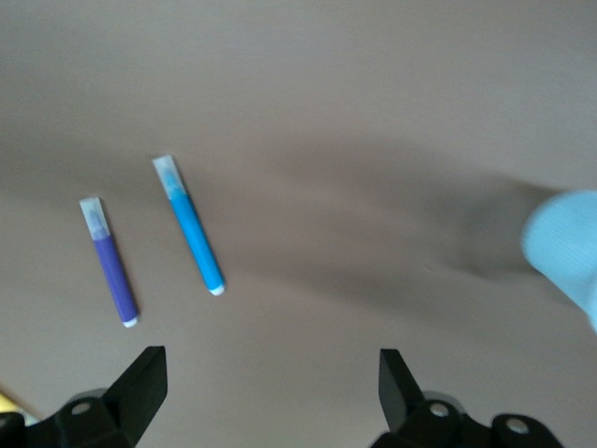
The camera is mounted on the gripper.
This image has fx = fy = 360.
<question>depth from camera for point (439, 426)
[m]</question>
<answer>Around 0.097 meters.</answer>
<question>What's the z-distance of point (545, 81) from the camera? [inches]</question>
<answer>Around 10.4 inches.</answer>
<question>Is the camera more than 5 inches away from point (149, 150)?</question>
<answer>Yes.</answer>
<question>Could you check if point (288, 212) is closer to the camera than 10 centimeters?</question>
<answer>No.</answer>
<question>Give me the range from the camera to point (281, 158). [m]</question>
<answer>Around 0.297 meters.</answer>
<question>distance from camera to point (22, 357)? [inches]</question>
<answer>Around 15.6 inches.</answer>
